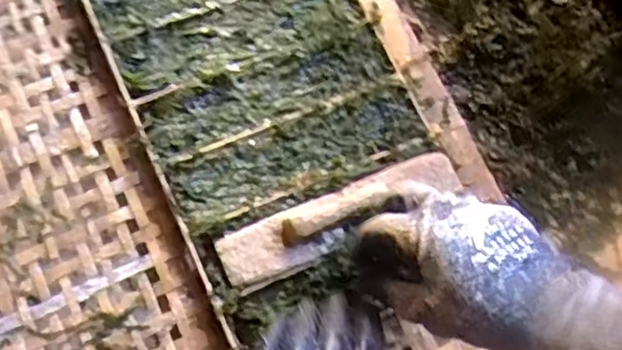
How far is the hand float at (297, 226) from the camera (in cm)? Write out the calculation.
Edge pixels: (224, 269), (455, 170)
Physical size ≈ 20.1 cm
Apparent size = sqrt((455 - 224)^2 + (269 - 170)^2) = 251 px
Focal length ≈ 670 px
Distance = focal length * physical size / apparent size = 670 * 20.1 / 251 = 53.7 cm
